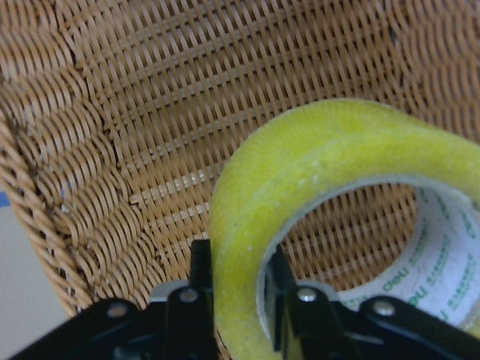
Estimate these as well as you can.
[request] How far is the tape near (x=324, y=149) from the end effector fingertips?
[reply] 6.1 centimeters.
